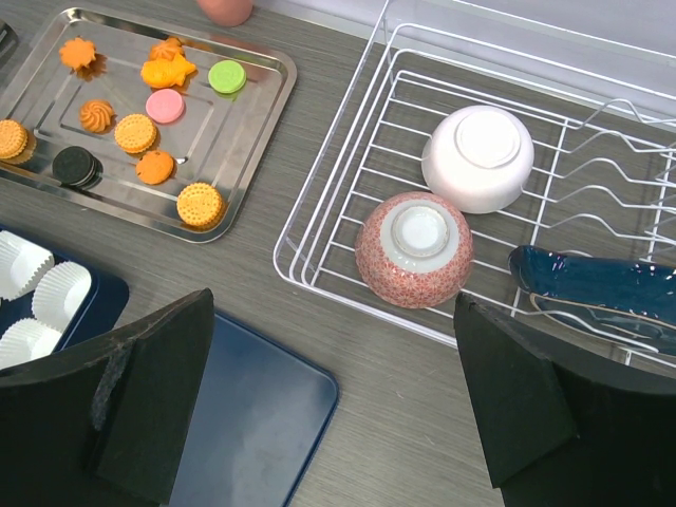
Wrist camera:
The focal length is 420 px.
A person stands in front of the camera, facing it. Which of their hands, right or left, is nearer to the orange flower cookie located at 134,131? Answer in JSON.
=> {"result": "right"}
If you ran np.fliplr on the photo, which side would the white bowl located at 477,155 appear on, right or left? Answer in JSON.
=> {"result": "left"}
